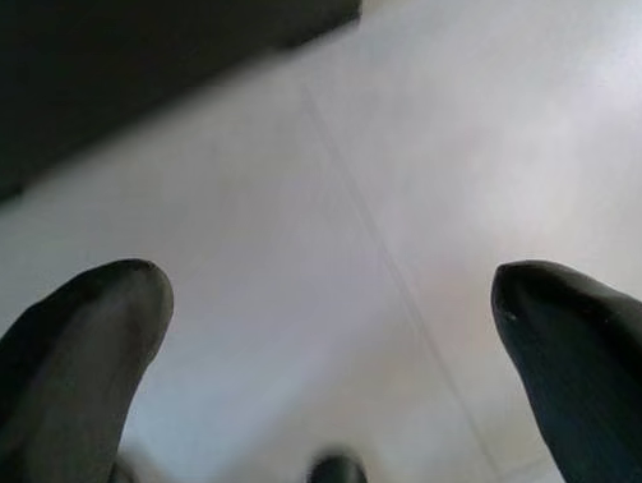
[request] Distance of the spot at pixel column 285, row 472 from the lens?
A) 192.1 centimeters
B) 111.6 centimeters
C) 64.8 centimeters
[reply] C
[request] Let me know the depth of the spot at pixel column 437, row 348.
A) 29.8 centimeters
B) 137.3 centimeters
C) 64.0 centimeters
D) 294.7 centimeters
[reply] C
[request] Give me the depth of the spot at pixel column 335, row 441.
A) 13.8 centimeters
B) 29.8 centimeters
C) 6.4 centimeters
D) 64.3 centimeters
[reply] D
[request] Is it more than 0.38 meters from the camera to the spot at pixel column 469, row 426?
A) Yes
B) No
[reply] A
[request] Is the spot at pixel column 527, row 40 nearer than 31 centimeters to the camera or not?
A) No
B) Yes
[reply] A
